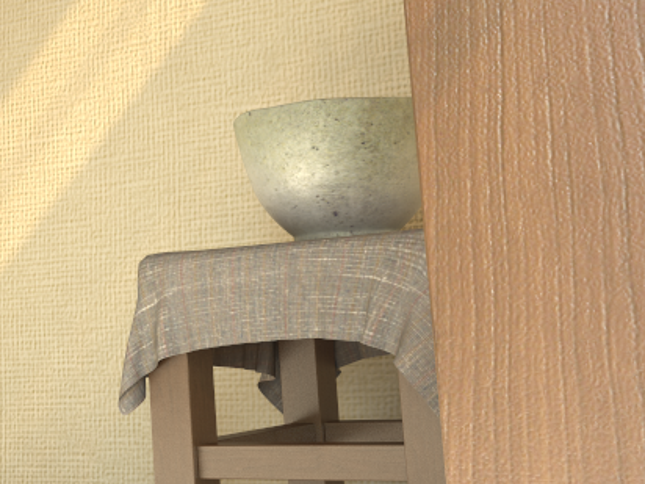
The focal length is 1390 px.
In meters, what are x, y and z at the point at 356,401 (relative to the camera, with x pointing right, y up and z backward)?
(0.06, -0.31, -2.83)

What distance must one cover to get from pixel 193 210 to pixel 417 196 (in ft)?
2.64

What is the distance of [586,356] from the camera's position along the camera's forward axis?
17.5 inches

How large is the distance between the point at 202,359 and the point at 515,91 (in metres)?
1.86

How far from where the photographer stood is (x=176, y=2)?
3041mm

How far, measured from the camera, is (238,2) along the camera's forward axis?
297 centimetres

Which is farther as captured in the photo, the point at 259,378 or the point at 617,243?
the point at 259,378

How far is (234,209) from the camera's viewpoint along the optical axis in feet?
9.72

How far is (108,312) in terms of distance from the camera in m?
3.11

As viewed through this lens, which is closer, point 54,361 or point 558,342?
point 558,342

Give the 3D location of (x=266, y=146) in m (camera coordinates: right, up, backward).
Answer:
(-0.09, 0.16, -2.28)

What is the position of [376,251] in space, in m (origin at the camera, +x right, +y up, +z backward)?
(0.08, -0.01, -2.07)

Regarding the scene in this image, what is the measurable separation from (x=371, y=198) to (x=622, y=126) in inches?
72.0

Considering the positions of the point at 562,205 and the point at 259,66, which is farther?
the point at 259,66

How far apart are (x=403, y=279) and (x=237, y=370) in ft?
3.18

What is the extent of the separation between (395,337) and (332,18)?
1.00 meters

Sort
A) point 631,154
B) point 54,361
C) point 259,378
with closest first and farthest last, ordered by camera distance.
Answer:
point 631,154
point 259,378
point 54,361

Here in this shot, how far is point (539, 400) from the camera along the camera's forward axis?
0.45m

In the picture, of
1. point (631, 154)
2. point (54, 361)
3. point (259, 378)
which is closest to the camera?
point (631, 154)

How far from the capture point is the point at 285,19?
2.91 meters

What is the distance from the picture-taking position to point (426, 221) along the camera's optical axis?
47 centimetres

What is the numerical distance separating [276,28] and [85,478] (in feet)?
3.58

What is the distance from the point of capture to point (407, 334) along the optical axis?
2.03 m
